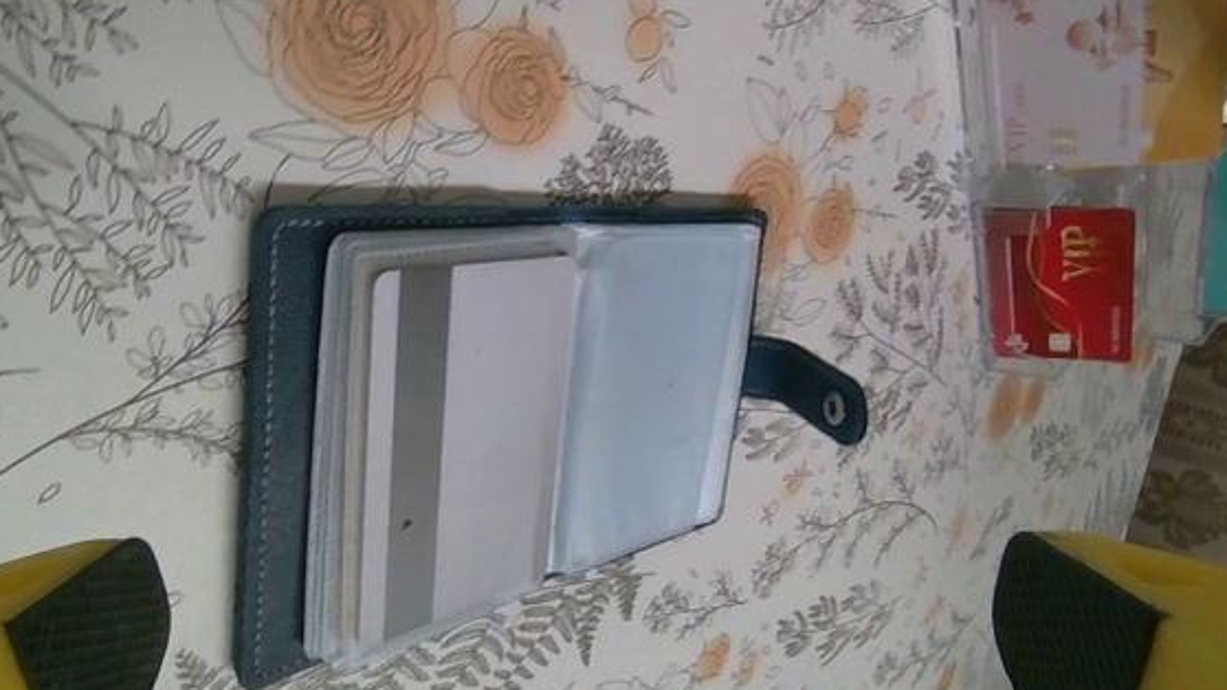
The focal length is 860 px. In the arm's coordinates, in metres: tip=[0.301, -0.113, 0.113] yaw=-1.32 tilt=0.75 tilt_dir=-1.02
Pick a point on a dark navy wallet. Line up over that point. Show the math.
Dark navy wallet: at (513, 438)
Spot straight below the gripper: (236, 354)
Offset right in the picture ≈ 0.059 m
Offset up in the picture ≈ -0.034 m
Picture right, in the arm's axes = (cos(yaw), sin(yaw)) = (cos(-1.32), sin(-1.32)) = (0.248, -0.969)
Picture up, in the arm's axes = (-sin(yaw), cos(yaw)) = (0.969, 0.248)
Move = offset right · picture right + offset up · picture up = 0.059 · (0.248, -0.969) + (-0.034) · (0.969, 0.248) = (-0.018, -0.066) m
Target = tip + move = (0.301, -0.113) + (-0.018, -0.066) = (0.283, -0.179) m
Distance to move = √((-0.018)² + (-0.066)²) = 0.068 m
Lined up already (within 0.02 m)? 0.068 ≥ 0.02, so no
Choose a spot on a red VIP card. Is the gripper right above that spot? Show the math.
Red VIP card: at (1063, 286)
Spot straight below the gripper: (236, 354)
Offset right in the picture ≈ 0.350 m
Offset up in the picture ≈ -0.051 m (measured parallel to the ground, though from here the point appears above the landing spot)
Picture right, in the arm's axes = (cos(yaw), sin(yaw)) = (cos(-1.32), sin(-1.32)) = (0.248, -0.969)
Picture up, in the arm's axes = (-sin(yaw), cos(yaw)) = (0.969, 0.248)
Move = offset right · picture right + offset up · picture up = 0.350 · (0.248, -0.969) + (-0.051) · (0.969, 0.248) = (0.037, -0.352) m
Target = tip + move = (0.301, -0.113) + (0.037, -0.352) = (0.338, -0.465) m
Distance to move = √(0.037² + (-0.352)²) = 0.354 m
Lined up (within 0.02 m)? 0.354 ≥ 0.02, so no
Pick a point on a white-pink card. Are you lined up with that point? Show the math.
White-pink card: at (1049, 67)
Spot straight below the gripper: (236, 354)
Offset right in the picture ≈ 0.304 m
Offset up in the picture ≈ 0.046 m
Picture right, in the arm's axes = (cos(yaw), sin(yaw)) = (cos(-1.32), sin(-1.32)) = (0.248, -0.969)
Picture up, in the arm's axes = (-sin(yaw), cos(yaw)) = (0.969, 0.248)
Move = offset right · picture right + offset up · picture up = 0.304 · (0.248, -0.969) + 0.046 · (0.969, 0.248) = (0.120, -0.283) m
Target = tip + move = (0.301, -0.113) + (0.120, -0.283) = (0.421, -0.396) m
Distance to move = √(0.120² + (-0.283)²) = 0.307 m
Lined up (within 0.02 m)? 0.307 ≥ 0.02, so no
